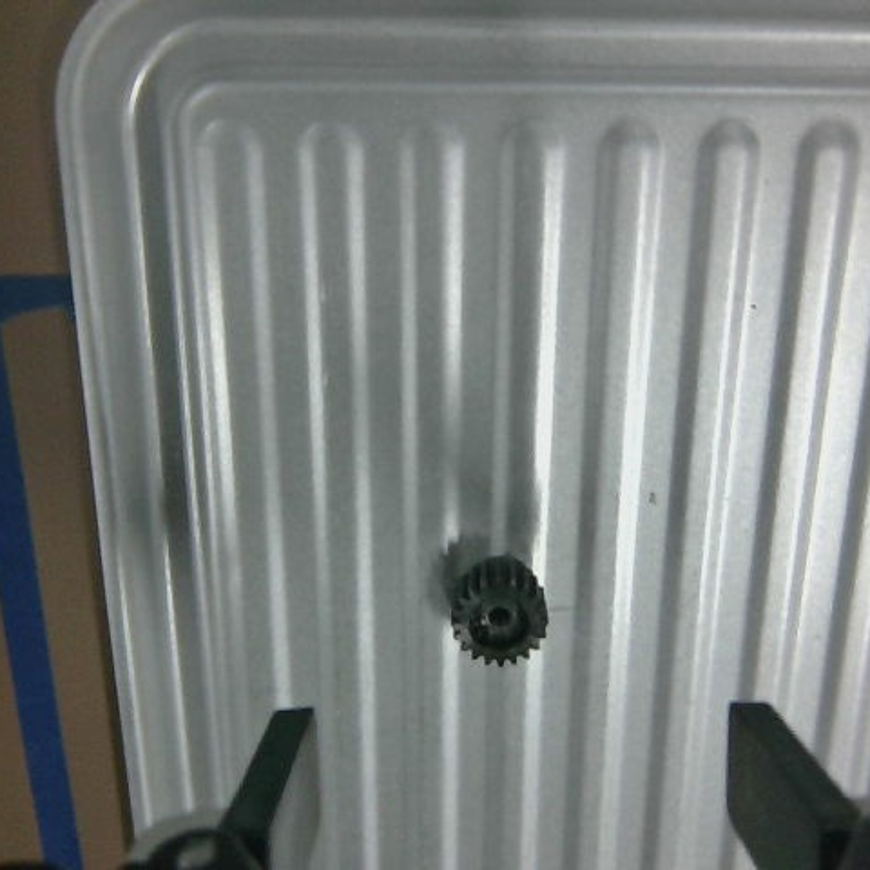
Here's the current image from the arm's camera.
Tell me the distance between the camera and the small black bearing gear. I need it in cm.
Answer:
18.5 centimetres
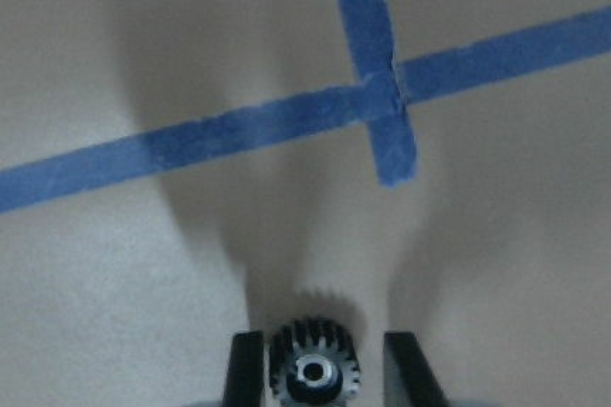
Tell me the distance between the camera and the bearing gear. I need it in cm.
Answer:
16.0 centimetres
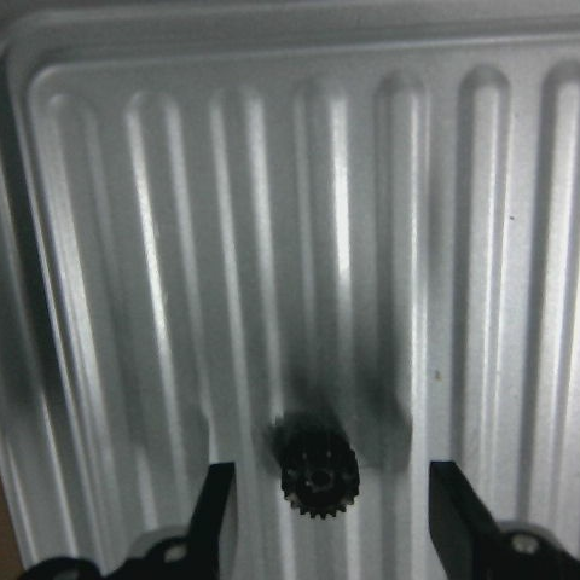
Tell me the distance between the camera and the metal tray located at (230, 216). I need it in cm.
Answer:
14.5 centimetres
